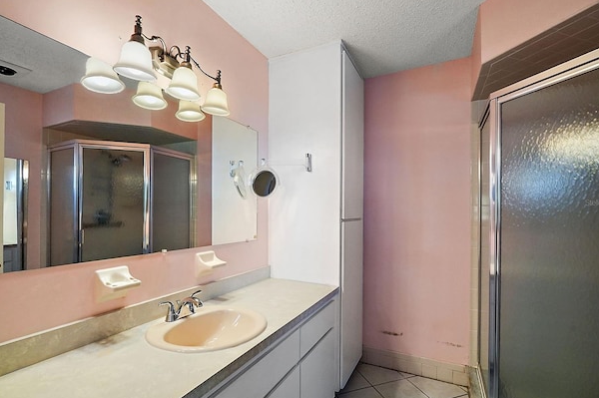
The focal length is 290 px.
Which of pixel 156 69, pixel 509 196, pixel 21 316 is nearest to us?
pixel 21 316

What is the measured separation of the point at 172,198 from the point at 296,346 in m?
0.95

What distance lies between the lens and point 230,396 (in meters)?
0.95

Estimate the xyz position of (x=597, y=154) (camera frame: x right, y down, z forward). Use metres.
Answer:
(1.20, -0.18, 1.16)

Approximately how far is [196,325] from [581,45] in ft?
7.38

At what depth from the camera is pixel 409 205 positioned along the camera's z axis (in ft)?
7.81

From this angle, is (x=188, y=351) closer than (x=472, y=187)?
Yes

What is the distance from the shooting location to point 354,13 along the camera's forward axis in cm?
170

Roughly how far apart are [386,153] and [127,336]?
2153 millimetres

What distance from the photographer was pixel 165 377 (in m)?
0.85

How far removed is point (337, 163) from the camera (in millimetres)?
1946

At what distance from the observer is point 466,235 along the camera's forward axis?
7.21 feet

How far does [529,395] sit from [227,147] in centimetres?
208

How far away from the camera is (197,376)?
2.80ft

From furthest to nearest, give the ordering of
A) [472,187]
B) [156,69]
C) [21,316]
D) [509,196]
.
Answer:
1. [472,187]
2. [509,196]
3. [156,69]
4. [21,316]

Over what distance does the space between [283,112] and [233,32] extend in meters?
0.59

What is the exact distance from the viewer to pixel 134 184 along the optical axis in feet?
4.20

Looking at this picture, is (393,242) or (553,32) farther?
(393,242)

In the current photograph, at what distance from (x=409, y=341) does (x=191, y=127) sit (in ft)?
7.46

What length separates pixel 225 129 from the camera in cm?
179

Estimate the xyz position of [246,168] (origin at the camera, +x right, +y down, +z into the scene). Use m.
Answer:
(-0.36, -0.21, 1.97)

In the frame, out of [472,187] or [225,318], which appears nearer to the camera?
[225,318]

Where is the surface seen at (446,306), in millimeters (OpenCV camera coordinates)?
(1148, 841, 2243)
